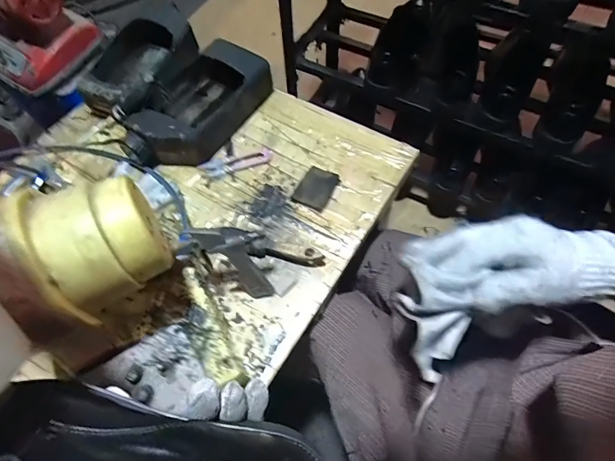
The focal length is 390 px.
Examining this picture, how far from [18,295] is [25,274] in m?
0.014

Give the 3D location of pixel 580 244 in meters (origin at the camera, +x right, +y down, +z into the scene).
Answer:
(0.216, 0.011, 0.310)

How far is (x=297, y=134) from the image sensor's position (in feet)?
1.916

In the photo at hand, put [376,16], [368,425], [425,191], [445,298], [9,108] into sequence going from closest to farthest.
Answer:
1. [445,298]
2. [368,425]
3. [376,16]
4. [425,191]
5. [9,108]

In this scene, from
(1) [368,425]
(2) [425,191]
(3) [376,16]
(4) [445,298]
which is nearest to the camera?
(4) [445,298]

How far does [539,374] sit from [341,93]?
0.814 metres

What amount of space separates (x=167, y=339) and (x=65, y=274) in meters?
0.120

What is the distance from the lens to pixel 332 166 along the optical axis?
550 millimetres

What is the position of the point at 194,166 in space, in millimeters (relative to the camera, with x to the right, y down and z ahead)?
(-163, -92, 568)

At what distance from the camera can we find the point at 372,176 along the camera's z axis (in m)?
0.541

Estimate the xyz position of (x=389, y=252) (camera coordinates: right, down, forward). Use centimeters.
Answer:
(10.6, 2.9, 51.1)

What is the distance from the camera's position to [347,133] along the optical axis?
22.62 inches

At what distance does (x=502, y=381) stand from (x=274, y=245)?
29.1 centimetres

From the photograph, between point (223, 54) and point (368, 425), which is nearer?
point (368, 425)

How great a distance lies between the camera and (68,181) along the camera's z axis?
561mm

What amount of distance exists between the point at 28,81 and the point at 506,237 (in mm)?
971

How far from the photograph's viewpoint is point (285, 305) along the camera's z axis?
1.532 feet

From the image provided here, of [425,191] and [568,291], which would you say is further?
[425,191]

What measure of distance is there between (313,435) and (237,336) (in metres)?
0.495

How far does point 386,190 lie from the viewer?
52.8 cm

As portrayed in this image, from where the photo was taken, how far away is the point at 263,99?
0.607 m

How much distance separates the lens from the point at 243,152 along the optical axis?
0.578m
